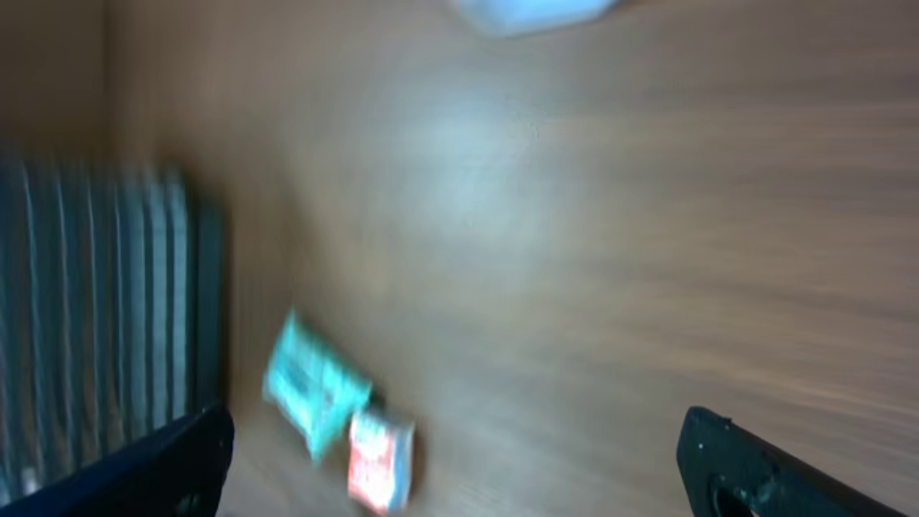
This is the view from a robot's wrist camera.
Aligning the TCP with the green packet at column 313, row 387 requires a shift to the left.
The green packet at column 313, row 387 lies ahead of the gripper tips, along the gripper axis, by 27.4cm.
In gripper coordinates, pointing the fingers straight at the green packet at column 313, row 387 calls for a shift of 13.5cm to the left and 22.2cm down.
